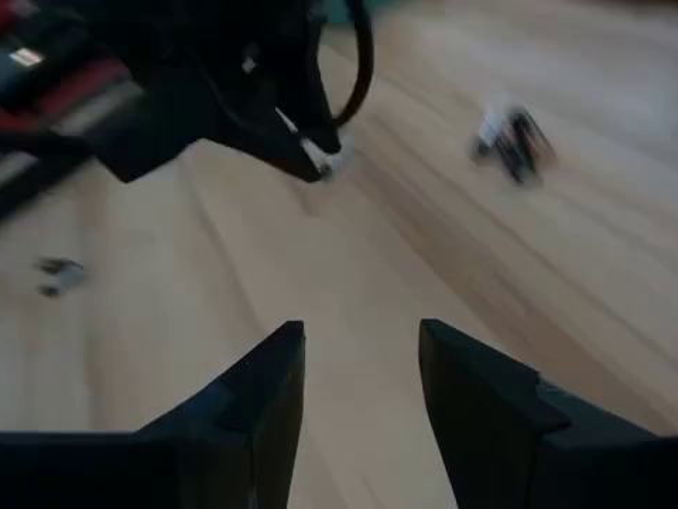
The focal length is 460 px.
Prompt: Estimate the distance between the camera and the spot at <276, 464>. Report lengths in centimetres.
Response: 7.3 centimetres

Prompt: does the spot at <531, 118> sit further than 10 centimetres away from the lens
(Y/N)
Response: Y

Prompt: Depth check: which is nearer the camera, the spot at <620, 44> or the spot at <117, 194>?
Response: the spot at <620, 44>

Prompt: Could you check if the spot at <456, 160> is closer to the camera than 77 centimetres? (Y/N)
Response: Y

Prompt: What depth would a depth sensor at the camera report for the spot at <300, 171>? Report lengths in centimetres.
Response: 27.5 centimetres

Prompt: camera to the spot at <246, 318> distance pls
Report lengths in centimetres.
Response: 31.4 centimetres

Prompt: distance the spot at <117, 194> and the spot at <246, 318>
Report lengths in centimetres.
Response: 27.5 centimetres

